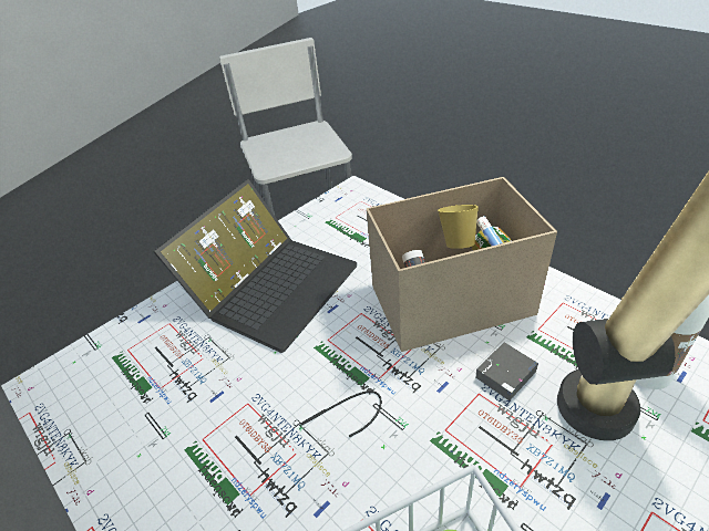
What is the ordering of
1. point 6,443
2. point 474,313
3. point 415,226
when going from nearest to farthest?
1. point 6,443
2. point 474,313
3. point 415,226

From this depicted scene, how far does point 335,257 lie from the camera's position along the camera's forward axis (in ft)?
3.977

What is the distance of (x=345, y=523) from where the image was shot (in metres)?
0.759

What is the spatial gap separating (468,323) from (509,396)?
0.167 meters

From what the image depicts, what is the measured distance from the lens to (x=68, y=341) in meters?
2.123

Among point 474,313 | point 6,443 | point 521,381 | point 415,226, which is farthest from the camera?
point 415,226

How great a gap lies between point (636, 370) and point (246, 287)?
0.798 meters

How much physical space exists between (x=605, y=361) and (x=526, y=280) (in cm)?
26.9

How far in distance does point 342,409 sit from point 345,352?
132 millimetres

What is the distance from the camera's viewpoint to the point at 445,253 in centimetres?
113.1

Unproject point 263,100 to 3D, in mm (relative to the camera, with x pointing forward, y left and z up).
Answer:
(2295, 422, 765)

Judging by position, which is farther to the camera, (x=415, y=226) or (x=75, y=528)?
(x=415, y=226)

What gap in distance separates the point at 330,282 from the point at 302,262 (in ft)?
0.341

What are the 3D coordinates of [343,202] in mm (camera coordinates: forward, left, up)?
(1404, 30, 177)

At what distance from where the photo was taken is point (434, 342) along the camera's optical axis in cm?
100.3

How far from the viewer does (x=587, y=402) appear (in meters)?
0.820

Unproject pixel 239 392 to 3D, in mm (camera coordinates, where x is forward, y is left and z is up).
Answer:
(956, 220, -244)

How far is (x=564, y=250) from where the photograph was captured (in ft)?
7.499

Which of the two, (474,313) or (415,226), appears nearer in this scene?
(474,313)

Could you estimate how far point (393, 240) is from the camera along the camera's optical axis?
3.491 feet

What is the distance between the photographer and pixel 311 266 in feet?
3.915

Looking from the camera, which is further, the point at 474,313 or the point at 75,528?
the point at 474,313

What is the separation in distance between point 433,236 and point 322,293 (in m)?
0.278
